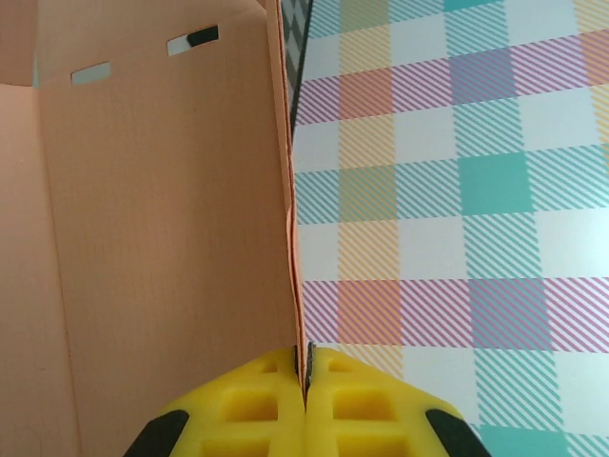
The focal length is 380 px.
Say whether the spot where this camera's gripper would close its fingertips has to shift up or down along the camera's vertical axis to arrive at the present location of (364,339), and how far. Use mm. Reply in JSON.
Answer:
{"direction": "down", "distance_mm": 114}

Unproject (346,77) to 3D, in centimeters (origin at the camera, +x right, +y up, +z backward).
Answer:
(7.9, 25.6, -62.7)

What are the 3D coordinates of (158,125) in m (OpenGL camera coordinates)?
(-0.047, 0.034, -0.122)

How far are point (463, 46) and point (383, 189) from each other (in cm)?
26.4

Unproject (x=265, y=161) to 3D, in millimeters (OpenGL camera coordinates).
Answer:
(-11, 20, -112)

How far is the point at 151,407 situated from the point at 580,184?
1.824ft

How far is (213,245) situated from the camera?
117 millimetres

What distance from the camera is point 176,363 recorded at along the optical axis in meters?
0.12

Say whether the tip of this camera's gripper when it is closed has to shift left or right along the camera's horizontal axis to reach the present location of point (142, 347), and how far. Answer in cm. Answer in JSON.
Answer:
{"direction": "left", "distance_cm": 5.4}

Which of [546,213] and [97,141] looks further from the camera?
[546,213]

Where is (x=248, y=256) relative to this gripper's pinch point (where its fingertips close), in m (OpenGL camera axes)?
(-0.017, 0.027, -0.021)

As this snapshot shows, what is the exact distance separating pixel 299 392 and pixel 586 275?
517 mm

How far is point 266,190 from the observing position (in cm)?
11.2

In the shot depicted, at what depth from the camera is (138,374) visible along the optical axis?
0.411 feet

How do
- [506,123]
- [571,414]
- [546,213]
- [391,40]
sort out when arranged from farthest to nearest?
[391,40]
[506,123]
[546,213]
[571,414]

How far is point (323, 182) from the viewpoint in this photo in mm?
588

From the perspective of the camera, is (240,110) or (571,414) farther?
(571,414)

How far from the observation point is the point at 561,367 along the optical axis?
434mm

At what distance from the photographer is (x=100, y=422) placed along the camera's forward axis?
0.430 ft

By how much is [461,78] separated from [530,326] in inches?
14.45

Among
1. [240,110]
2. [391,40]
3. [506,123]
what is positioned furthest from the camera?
[391,40]

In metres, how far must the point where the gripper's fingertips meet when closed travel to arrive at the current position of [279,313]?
0.02

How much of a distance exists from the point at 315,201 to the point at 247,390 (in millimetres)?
519

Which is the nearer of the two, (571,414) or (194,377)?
(194,377)

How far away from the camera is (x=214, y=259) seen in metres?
0.12

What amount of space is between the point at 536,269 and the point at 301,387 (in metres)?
0.50

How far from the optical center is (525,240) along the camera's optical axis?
480 millimetres
